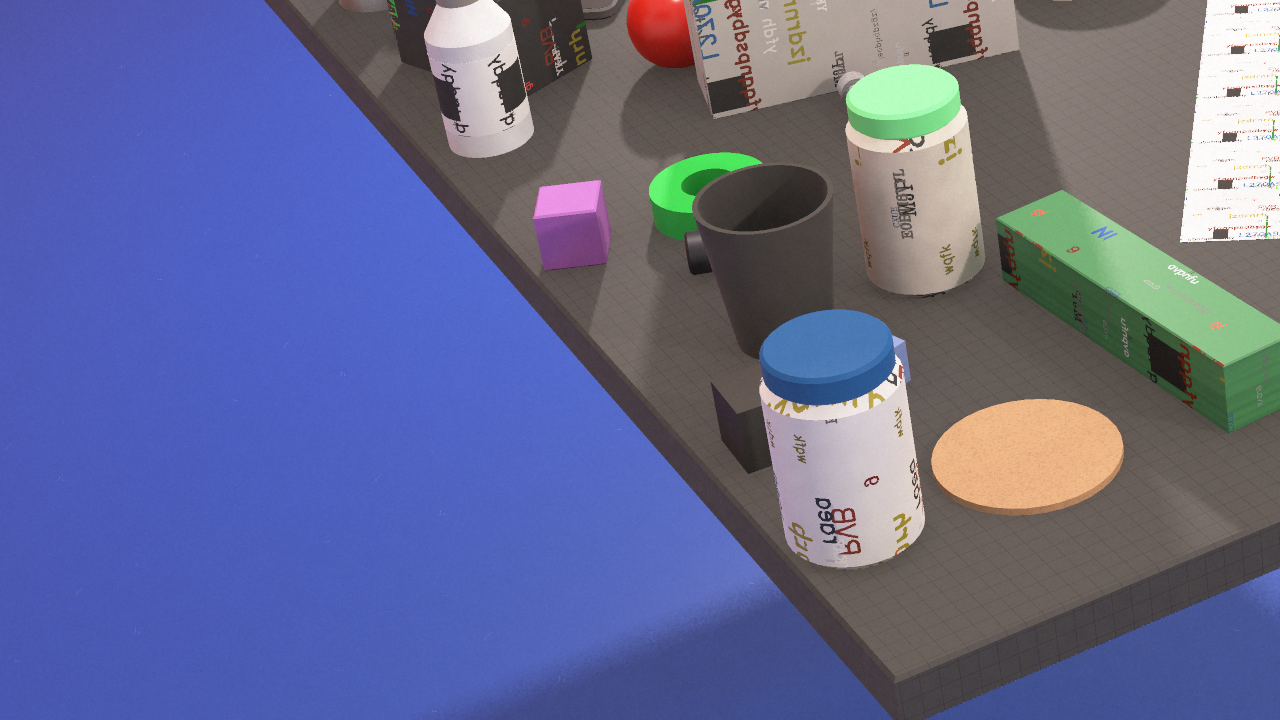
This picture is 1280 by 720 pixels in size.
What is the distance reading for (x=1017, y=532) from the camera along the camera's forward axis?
1.389 m

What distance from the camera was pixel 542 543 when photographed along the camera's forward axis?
8.650ft

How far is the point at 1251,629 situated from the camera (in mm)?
2363

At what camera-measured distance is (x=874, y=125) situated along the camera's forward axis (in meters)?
1.529

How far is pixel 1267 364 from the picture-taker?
4.657ft

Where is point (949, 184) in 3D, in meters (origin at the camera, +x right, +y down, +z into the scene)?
(0.163, -0.092, 1.544)

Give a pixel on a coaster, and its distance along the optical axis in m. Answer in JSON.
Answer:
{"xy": [1027, 457], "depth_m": 1.433}

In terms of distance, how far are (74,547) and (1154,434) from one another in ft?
5.074

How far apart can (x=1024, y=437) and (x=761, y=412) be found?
0.428 feet

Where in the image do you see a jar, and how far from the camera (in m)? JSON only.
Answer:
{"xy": [840, 439], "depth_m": 1.340}

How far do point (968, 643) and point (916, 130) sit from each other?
318 millimetres

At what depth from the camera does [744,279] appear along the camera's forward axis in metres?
1.522

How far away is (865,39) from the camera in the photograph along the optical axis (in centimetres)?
178.8

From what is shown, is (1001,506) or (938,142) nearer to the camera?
(1001,506)

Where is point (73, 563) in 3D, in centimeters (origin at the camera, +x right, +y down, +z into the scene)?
(-52.9, 19.0, 274.0)

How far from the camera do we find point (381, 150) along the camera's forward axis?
132.01 inches

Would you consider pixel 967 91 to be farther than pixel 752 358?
Yes

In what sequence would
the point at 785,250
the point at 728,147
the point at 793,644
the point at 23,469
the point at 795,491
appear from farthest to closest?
the point at 23,469 → the point at 793,644 → the point at 728,147 → the point at 785,250 → the point at 795,491

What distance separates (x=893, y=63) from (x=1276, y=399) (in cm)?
44.7
